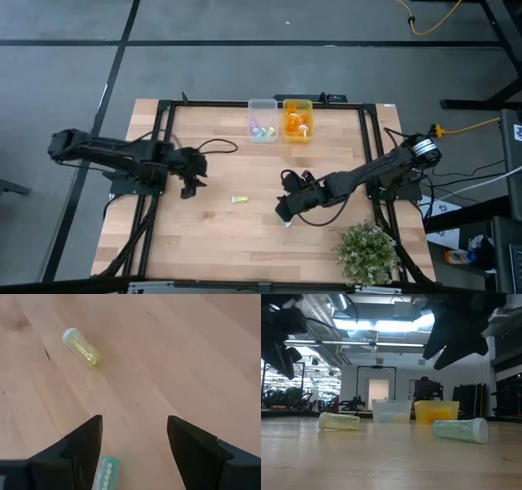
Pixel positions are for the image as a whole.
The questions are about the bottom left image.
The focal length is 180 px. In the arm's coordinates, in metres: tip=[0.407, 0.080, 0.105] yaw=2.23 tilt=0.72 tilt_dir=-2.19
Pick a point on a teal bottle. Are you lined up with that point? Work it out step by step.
Teal bottle: pixel (105, 473)
Where the gripper would land, going straight down: (153, 436)
Error right in the picture ≈ -0.053 m
Error up in the picture ≈ -0.041 m
Picture right, in the arm's axes = (cos(yaw), sin(yaw)) = (cos(2.23), sin(2.23)) = (-0.612, 0.790)
Picture up, in the arm's axes = (-sin(yaw), cos(yaw)) = (-0.790, -0.612)
Move = error right × picture right + error up × picture up = -0.053 × (-0.612, 0.790) + (-0.041) × (-0.790, -0.612) = (0.065, -0.017) m
Target = tip + move = (0.407, 0.080) + (0.065, -0.017) = (0.472, 0.063) m
Length of the move = √(0.065² + (-0.017)²) = 0.067 m
Lined up (within 0.02 m)? 0.067 ≥ 0.02, so no
